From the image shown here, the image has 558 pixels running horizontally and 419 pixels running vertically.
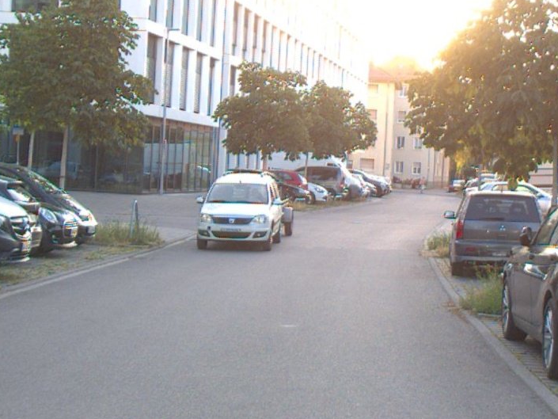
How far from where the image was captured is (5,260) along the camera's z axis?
1743cm

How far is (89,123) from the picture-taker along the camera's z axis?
28.1m

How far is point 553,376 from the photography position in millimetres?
10314

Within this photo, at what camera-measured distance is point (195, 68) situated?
2476 inches

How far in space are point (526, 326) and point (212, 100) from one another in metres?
56.4

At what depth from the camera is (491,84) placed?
52.2 ft

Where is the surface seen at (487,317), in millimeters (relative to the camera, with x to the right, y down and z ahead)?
(2452, 1211, 15061)

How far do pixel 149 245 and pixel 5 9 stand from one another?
2946 cm

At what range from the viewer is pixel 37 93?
97.5 feet

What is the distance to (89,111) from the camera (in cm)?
2799

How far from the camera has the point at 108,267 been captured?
76.3ft

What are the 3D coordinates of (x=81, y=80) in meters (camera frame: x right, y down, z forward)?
(-4.25, -2.64, 27.42)

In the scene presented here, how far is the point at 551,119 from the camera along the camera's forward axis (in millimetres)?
15962

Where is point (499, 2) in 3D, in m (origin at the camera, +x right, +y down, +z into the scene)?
(2.76, -2.46, 15.86)

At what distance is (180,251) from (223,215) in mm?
1248

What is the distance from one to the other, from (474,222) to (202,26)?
1774 inches
